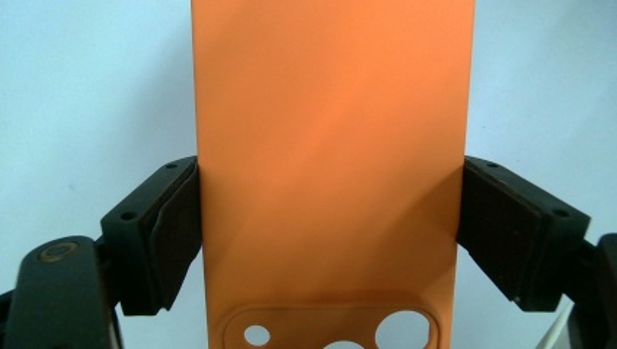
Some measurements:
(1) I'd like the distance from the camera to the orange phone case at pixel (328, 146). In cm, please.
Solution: 8.0
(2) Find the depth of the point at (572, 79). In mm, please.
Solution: 191
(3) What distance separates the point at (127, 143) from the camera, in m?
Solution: 0.170
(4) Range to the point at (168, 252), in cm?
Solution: 6.8
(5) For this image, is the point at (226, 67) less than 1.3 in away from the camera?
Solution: no
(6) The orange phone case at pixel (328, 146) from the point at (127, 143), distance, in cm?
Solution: 13.7
